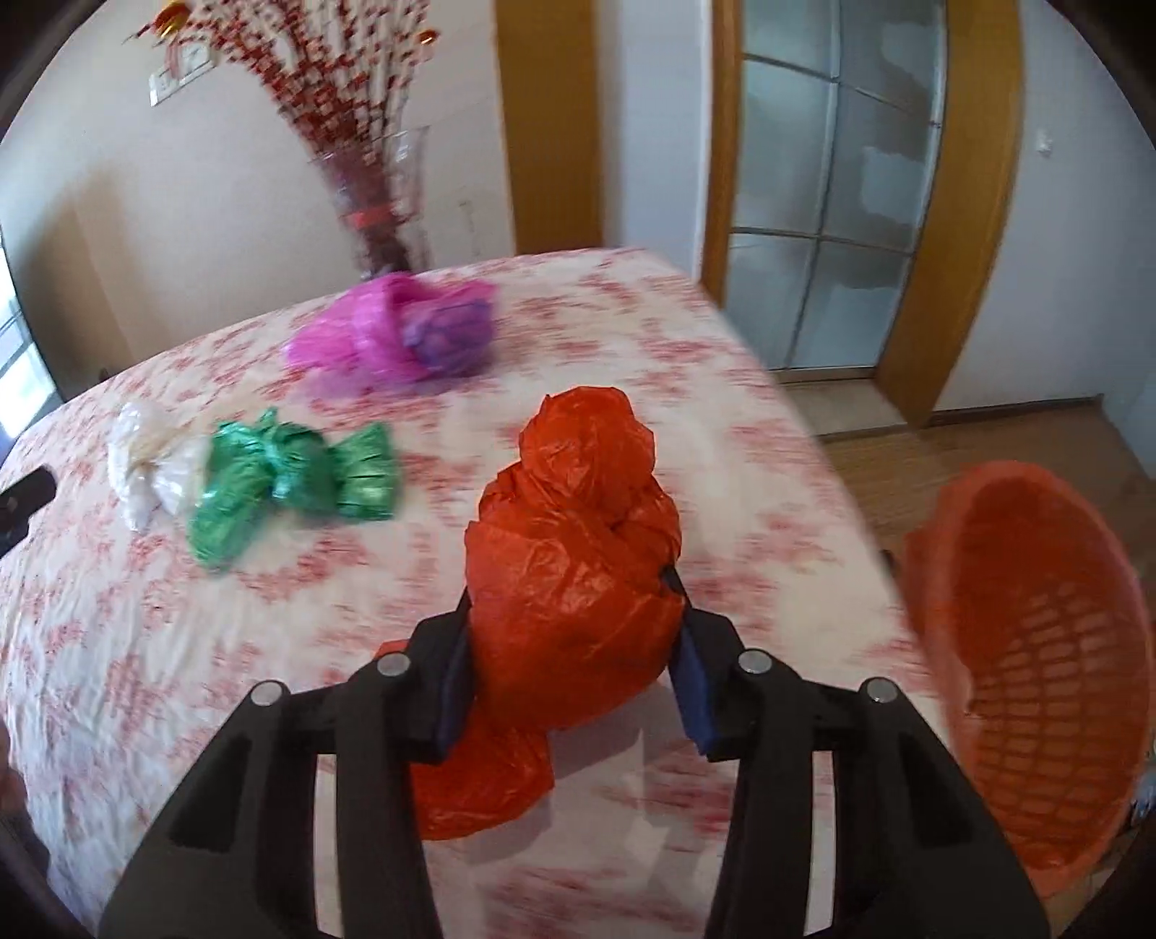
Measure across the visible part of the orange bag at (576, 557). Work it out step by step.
Actual size ≈ 5.4 cm
Edges: (466, 565), (680, 550)
Size in the image = √((680 - 466)² + (565 - 550)²) = 215 px
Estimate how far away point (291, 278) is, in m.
0.684
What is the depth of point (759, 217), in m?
1.002
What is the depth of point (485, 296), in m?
0.230
